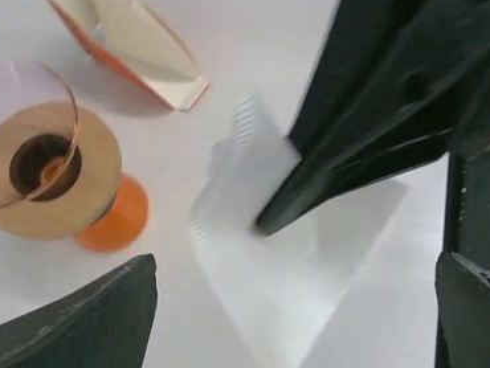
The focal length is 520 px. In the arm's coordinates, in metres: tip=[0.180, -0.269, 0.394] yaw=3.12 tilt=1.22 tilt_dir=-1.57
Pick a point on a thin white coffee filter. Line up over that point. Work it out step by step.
Thin white coffee filter: at (280, 285)
Where the gripper would land: (302, 294)
Offset right in the image ≈ -0.008 m
Offset up in the image ≈ 0.002 m
Image right, in the arm's axes = (cos(yaw), sin(yaw)) = (cos(3.12), sin(3.12)) = (-1.000, 0.022)
Image up, in the arm's axes = (-sin(yaw), cos(yaw)) = (-0.022, -1.000)
Move = offset right · image right + offset up · image up = -0.008 · (-1.000, 0.022) + 0.002 · (-0.022, -1.000) = (0.008, -0.002) m
Target = tip + move = (0.180, -0.269) + (0.008, -0.002) = (0.188, -0.271) m
Length of the move = √(0.008² + (-0.002)²) = 0.008 m
Lined up already (within 0.02 m)? 0.008 < 0.02, so yes
